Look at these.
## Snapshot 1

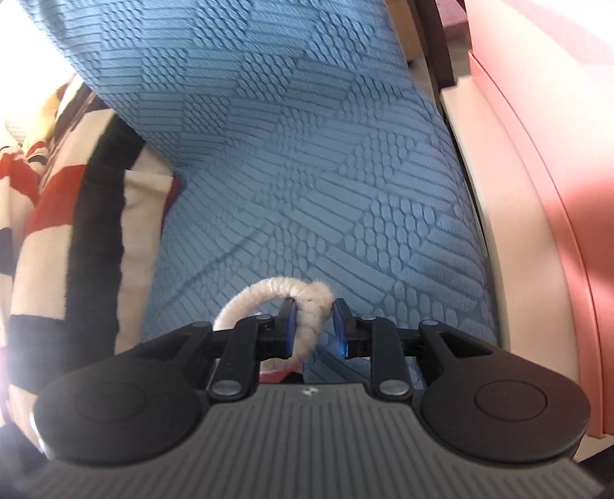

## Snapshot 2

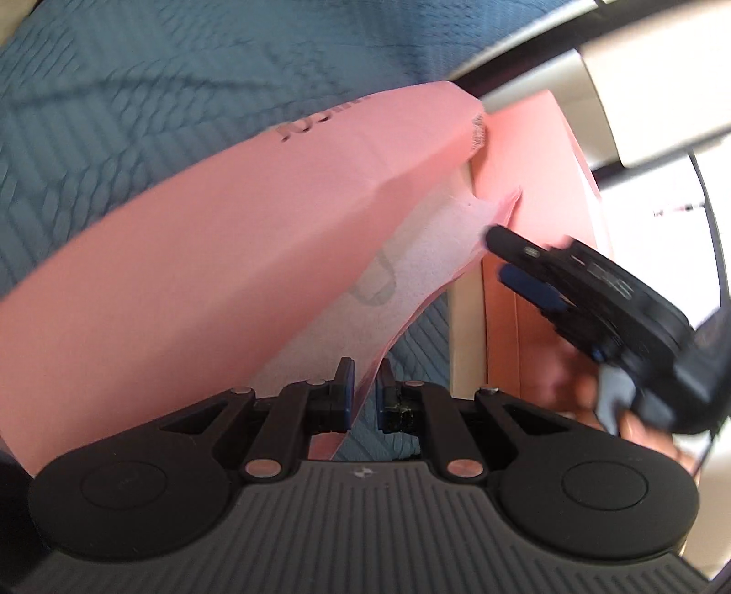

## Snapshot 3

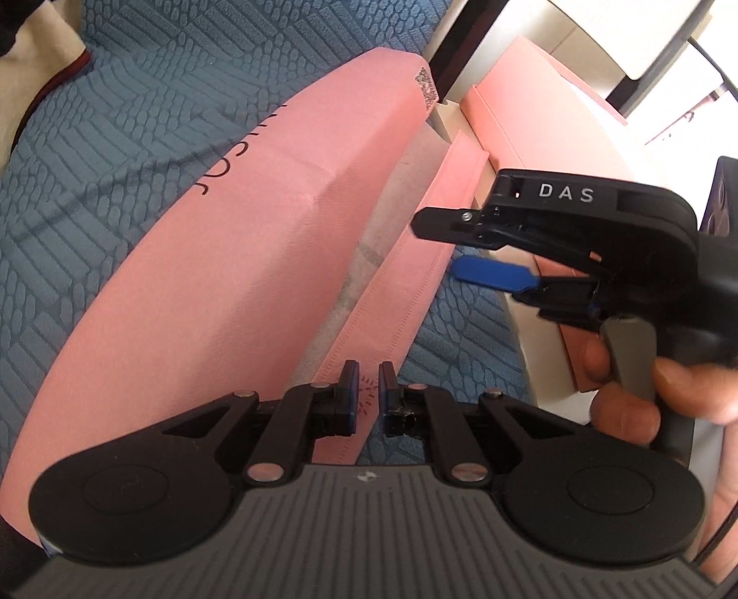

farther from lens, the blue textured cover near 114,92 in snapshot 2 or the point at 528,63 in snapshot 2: point at 528,63 in snapshot 2
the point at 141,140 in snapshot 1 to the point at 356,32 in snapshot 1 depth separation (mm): 119
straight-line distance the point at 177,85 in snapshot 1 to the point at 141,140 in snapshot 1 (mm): 118
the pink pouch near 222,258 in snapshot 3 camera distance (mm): 134
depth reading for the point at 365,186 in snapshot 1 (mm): 238
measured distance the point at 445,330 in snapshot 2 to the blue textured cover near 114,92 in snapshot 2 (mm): 286
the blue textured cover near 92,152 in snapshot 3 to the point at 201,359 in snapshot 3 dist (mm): 179
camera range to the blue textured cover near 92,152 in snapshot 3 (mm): 168
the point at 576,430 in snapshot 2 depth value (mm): 67
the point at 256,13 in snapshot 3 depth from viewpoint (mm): 232
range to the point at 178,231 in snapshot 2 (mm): 133
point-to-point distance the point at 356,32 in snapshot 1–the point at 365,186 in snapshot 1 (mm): 168
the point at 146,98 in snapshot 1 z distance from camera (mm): 285
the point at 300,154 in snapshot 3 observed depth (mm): 171
